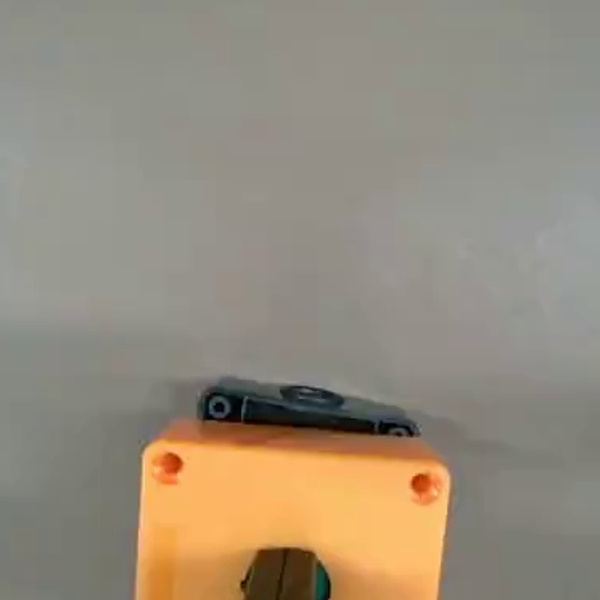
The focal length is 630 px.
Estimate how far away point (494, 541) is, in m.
0.237
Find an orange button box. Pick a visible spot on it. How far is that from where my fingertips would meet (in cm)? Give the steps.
Where the fingertips would meet: pixel (288, 584), depth ≈ 15.6 cm
Orange button box: pixel (291, 512), depth ≈ 15.4 cm
Forward = object depth - fingertip depth = 15.4 - 15.6 = -0.2 cm
Right of the fingertips ≈ 0.1 cm
Down from the fingertips ≈ -1.9 cm
Distance = √(forward² + right² + down²) = √((-0.2)² + 0.1² + (-1.9)²) = 1.9 cm
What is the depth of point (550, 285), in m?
0.227
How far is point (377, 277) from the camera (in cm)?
22.4
